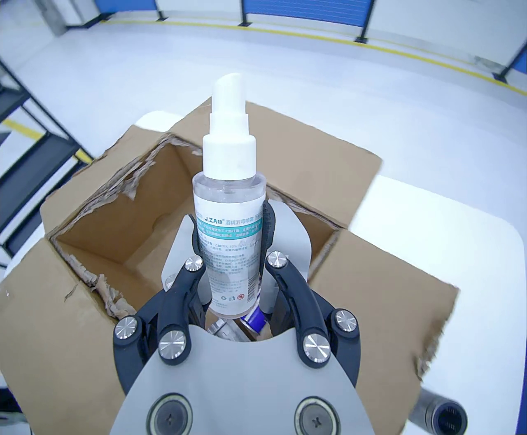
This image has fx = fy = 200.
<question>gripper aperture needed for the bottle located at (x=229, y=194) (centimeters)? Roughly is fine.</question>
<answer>Approximately 4 cm.</answer>
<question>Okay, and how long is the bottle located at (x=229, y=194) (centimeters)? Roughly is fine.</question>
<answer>14 cm.</answer>
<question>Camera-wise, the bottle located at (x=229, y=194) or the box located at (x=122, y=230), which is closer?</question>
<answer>The bottle is closest.</answer>
